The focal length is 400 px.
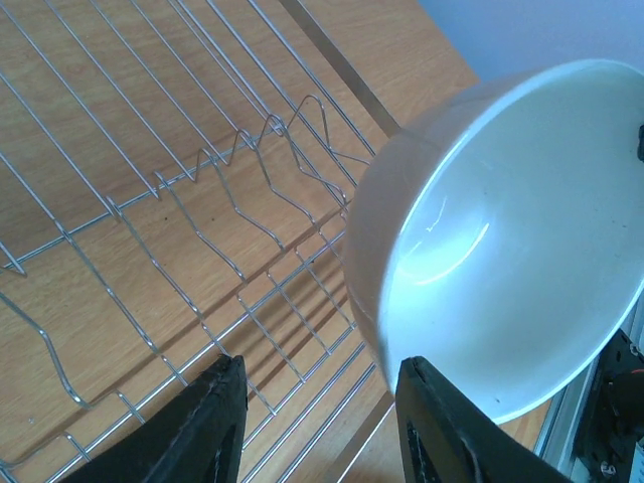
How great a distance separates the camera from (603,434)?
1.381ft

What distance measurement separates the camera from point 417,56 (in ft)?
1.779

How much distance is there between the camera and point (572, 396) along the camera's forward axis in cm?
43.5

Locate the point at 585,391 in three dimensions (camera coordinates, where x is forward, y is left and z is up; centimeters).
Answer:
(44.5, -30.4, -17.5)

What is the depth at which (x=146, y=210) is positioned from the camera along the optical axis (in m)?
0.294

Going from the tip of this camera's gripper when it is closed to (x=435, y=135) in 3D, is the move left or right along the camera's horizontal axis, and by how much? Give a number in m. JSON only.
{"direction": "right", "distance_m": 0.027}

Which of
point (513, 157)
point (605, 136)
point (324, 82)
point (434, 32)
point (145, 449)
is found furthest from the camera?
point (434, 32)

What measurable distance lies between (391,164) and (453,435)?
6.5 centimetres

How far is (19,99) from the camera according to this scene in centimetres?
27.8

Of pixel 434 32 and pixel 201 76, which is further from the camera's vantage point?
pixel 434 32

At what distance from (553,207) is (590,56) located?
0.536 meters

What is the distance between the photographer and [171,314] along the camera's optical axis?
0.276m

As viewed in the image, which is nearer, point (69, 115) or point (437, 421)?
point (437, 421)

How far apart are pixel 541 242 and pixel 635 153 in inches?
1.91

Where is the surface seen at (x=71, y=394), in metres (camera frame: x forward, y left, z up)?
(0.231, 0.146, -0.093)

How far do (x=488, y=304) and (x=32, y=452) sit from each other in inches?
9.98

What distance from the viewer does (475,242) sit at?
17.5 cm

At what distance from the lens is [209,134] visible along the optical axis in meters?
0.343

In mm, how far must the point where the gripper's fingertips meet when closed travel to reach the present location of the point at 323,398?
230

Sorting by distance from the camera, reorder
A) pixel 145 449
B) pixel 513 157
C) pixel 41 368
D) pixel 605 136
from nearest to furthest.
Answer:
pixel 145 449 → pixel 605 136 → pixel 513 157 → pixel 41 368

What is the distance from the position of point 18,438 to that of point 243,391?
0.659ft

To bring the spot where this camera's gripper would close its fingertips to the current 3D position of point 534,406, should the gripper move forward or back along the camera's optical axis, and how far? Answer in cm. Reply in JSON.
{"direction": "forward", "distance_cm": 4.2}

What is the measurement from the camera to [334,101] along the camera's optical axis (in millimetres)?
427

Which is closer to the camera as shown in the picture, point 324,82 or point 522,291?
point 522,291

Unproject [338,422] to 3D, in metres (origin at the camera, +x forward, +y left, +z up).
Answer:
(0.305, -0.015, -0.143)

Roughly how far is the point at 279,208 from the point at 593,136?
254 millimetres

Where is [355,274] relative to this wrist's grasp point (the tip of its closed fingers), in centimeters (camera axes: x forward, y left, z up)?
(0.7, -0.9, 2.5)
